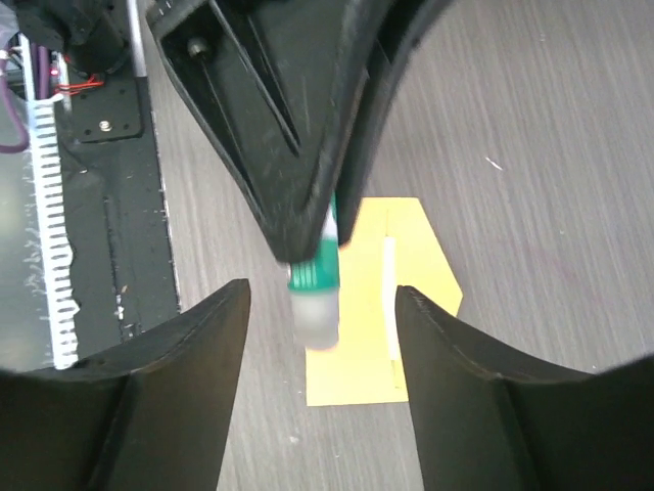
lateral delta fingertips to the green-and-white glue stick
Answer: Left by 2mm.
